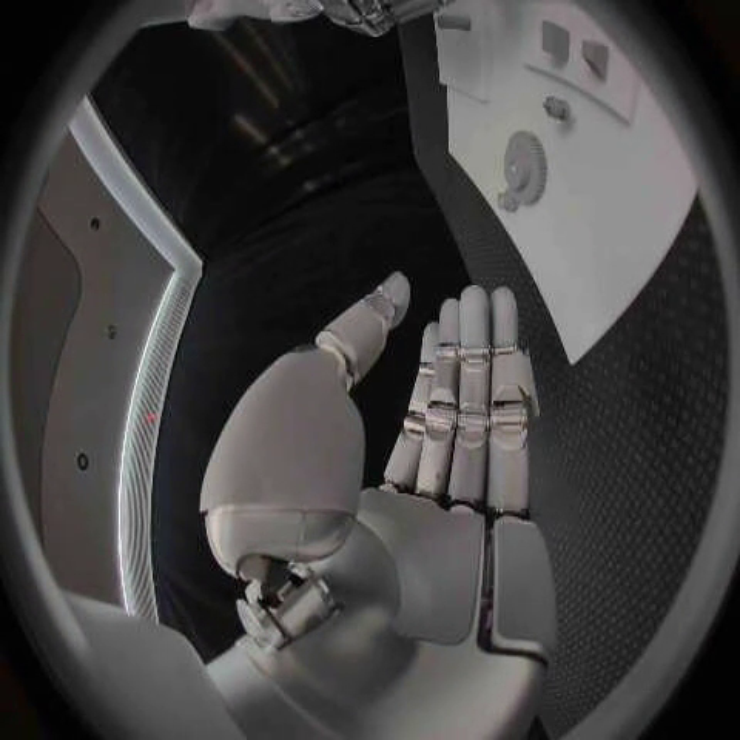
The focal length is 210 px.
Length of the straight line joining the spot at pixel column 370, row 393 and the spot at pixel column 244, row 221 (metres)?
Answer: Straight line: 1.408m.
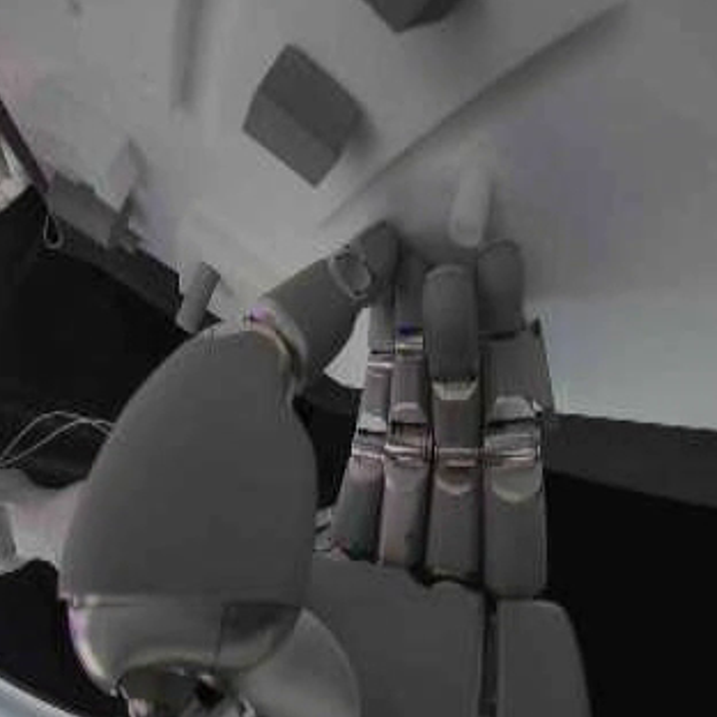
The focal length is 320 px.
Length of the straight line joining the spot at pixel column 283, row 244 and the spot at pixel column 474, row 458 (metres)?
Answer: Straight line: 0.111m.
